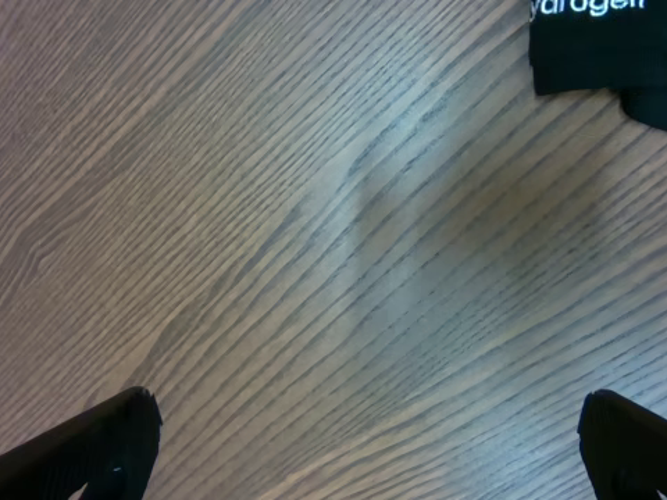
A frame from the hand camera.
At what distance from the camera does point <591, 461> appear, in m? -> 0.087 m.
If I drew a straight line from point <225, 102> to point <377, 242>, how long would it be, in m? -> 0.107 m.
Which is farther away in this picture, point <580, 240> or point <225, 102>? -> Point <225, 102>.
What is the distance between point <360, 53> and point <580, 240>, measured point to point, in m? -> 0.138 m.
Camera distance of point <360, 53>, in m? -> 0.214 m.
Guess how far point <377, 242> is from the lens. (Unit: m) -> 0.233 m.
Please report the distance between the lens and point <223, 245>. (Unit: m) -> 0.257 m.
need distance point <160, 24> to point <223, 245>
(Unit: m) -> 0.118 m.
